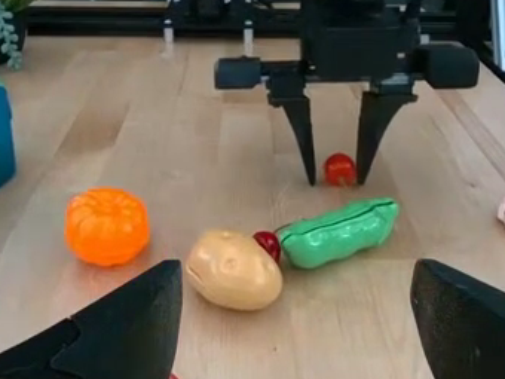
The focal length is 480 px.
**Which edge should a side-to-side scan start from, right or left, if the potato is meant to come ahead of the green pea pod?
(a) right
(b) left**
(b) left

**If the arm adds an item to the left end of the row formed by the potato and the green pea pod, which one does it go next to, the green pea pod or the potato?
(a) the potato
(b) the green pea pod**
(a) the potato

